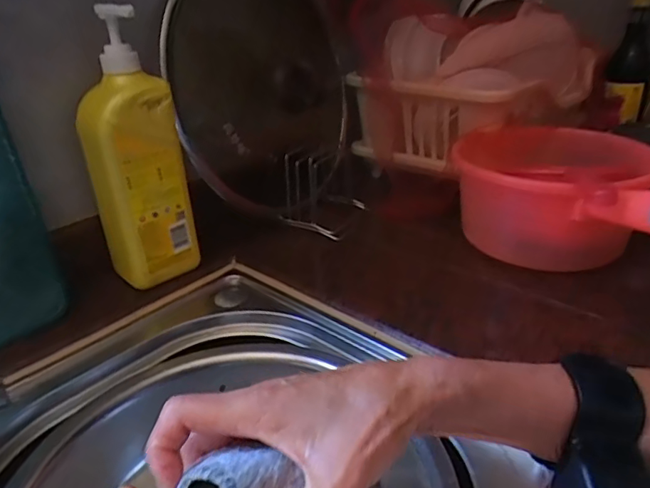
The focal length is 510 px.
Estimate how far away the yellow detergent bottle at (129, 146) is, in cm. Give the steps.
Edge pixels: (97, 4), (165, 281)
True size ≈ 29.6 cm
Apparent size = √((165 − 97)² + (281 − 4)²) = 285 px
Distance = focal length × true size ÷ apparent size = 510 × 29.6 ÷ 285 = 53.0 cm
